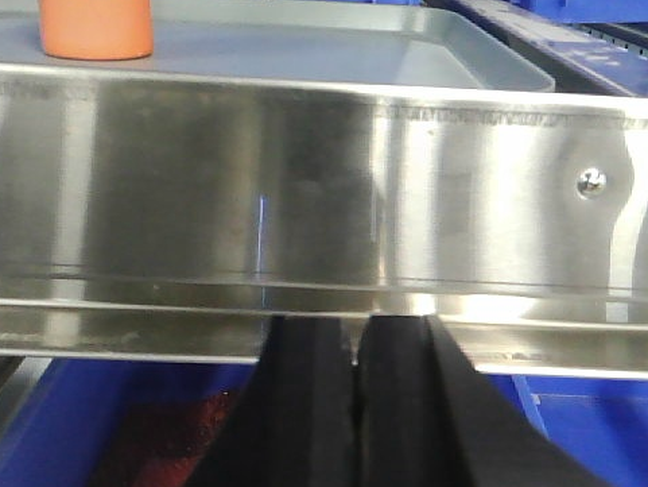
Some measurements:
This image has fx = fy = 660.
(1) In the left-right direction, how far is the grey tray located at (456,45) from the fingers?
Solution: Close to 0.067 metres to the right.
(2) if the hand moves 0.6 metres straight ahead, does it still fall short of the grey tray located at (456,45)
Solution: no
